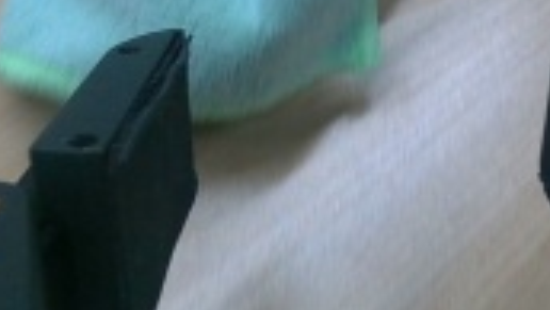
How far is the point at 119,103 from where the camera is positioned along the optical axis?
0.288 feet

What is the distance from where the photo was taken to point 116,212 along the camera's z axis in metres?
0.081

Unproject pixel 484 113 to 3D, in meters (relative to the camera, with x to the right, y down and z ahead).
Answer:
(0.053, -0.011, 0.171)

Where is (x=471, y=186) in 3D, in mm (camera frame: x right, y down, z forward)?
(47, 7, 164)

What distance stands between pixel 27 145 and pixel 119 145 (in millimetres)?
103

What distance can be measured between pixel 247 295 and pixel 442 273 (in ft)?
0.144

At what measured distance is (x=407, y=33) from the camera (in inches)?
7.12

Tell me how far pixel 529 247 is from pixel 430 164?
30 millimetres

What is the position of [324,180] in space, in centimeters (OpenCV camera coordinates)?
(1.2, 0.6, 16.7)

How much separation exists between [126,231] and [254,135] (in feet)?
0.298

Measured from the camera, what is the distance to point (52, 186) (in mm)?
81

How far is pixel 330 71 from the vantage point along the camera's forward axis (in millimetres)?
174

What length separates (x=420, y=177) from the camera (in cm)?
16.6

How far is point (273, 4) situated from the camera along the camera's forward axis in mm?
130

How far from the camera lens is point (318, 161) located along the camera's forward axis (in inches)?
6.66

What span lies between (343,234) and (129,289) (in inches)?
3.30

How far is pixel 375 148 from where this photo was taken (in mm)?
169
